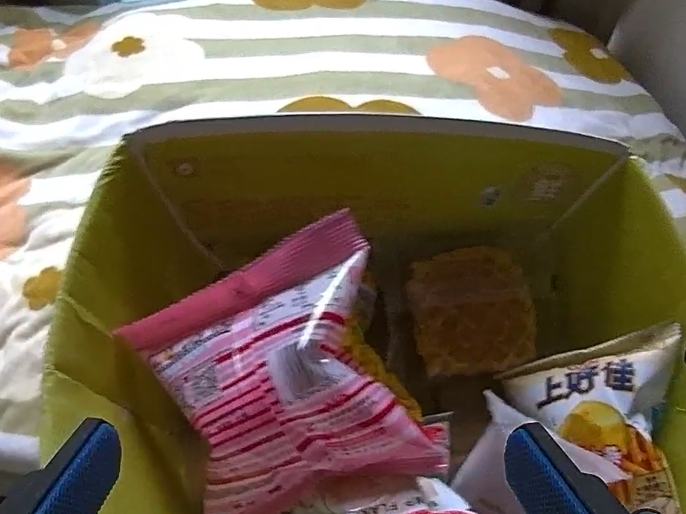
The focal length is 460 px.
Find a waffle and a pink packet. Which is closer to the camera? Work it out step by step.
Waffle: at (472, 307), depth ≈ 26.7 cm
Pink packet: at (242, 353), depth ≈ 17.4 cm
Compare the depths: 17.4 < 26.7
Answer: pink packet
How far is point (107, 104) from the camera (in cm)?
68.6
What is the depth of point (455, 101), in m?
0.73
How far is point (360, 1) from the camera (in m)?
0.87
